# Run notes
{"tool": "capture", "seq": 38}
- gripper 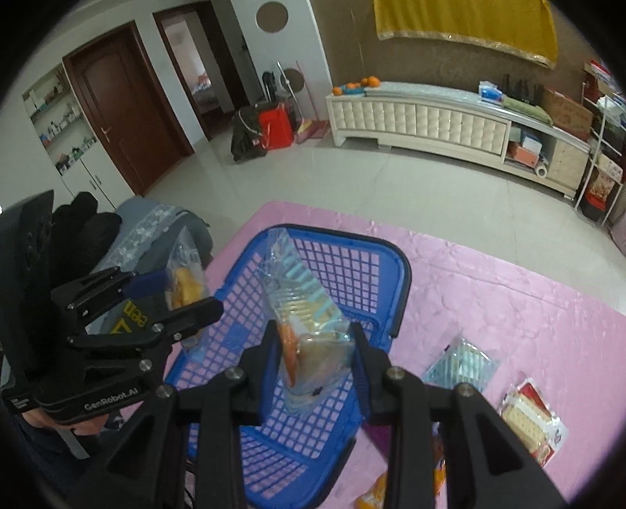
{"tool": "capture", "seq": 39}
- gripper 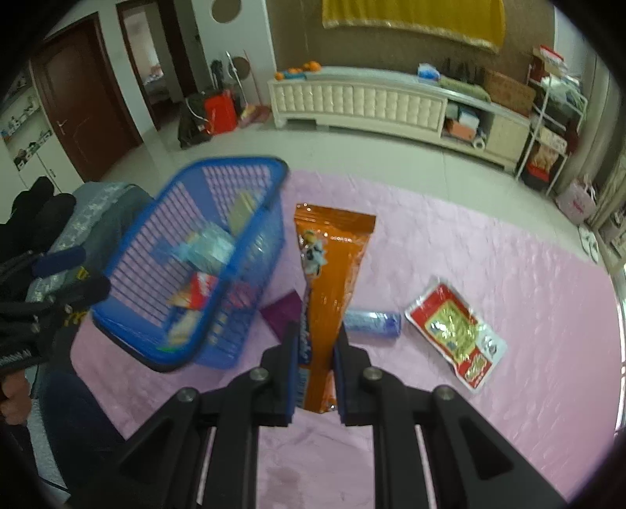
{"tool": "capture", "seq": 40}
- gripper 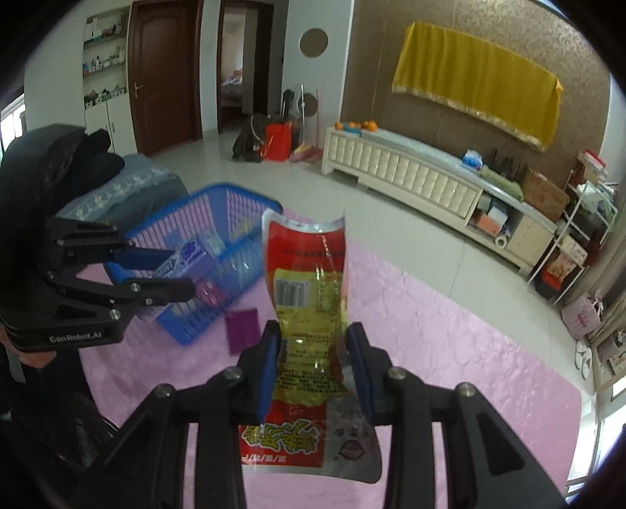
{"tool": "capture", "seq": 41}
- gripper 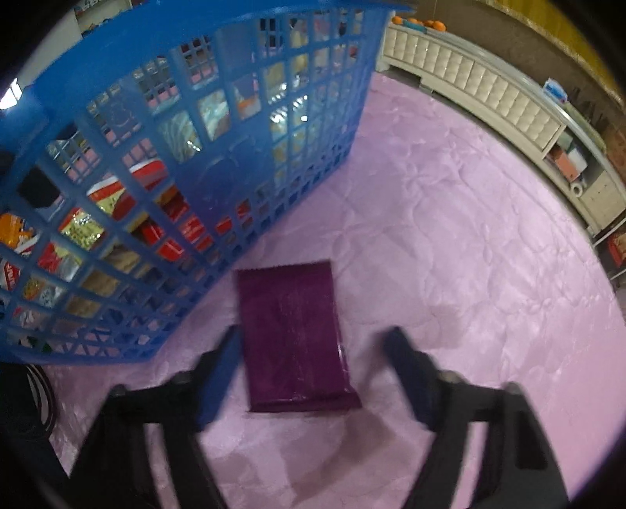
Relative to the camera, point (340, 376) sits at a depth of 10.7 centimeters.
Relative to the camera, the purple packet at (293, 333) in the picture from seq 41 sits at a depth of 11.4 centimeters.
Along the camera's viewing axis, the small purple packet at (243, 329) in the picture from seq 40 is 33.9 centimeters out.
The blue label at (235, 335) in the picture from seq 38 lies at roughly 26.4 centimeters from the camera.
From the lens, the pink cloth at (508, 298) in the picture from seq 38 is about 27.4 centimeters away.
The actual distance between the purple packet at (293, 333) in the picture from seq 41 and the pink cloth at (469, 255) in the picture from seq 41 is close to 12.4 centimeters.
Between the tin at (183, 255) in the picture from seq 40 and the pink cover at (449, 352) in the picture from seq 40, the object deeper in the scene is the pink cover.
